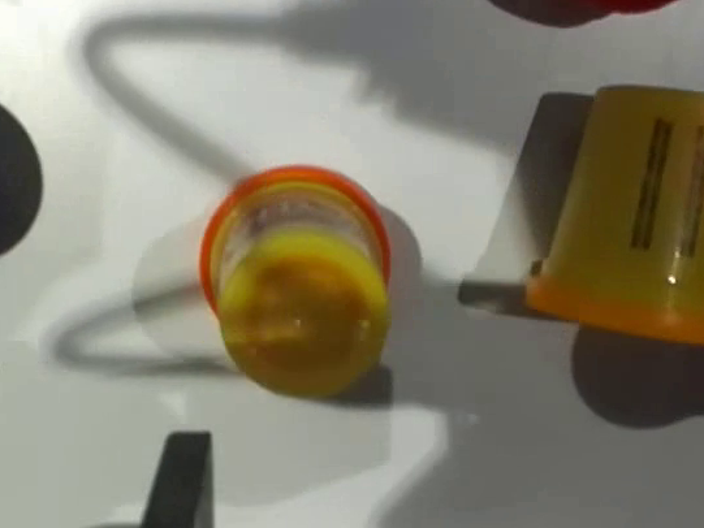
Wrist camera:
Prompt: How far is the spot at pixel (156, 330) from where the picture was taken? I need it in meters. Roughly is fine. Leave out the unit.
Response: 0.26

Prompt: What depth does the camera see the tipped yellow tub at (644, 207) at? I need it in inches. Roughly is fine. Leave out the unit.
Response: 9

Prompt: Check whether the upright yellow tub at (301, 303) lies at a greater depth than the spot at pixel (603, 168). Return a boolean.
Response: False

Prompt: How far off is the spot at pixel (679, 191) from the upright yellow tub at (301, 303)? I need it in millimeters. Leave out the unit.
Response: 92

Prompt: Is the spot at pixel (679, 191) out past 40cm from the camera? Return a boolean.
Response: False

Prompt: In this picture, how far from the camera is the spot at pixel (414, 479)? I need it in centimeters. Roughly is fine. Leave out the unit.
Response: 28

